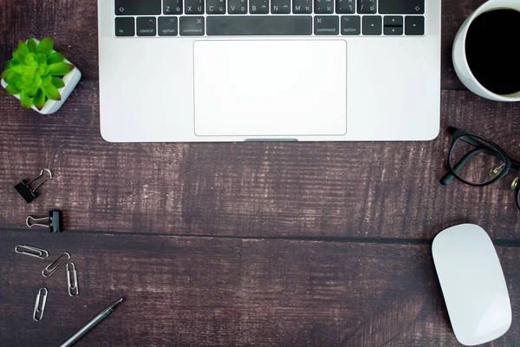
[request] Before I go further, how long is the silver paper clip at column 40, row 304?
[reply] Around 0.032 meters, longest side.
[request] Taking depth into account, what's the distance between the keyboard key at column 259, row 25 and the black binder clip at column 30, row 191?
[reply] I'd say 0.258 meters.
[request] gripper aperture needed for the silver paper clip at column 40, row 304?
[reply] Something like 0.009 meters.
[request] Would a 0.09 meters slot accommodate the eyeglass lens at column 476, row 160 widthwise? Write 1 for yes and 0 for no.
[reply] 1
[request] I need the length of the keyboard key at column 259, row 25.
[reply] About 0.090 meters, I think.
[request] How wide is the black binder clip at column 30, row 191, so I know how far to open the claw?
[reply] Just about 0.019 meters.
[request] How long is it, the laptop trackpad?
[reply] Roughly 0.133 meters.
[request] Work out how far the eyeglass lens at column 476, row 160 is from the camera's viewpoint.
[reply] 0.586 meters or so.
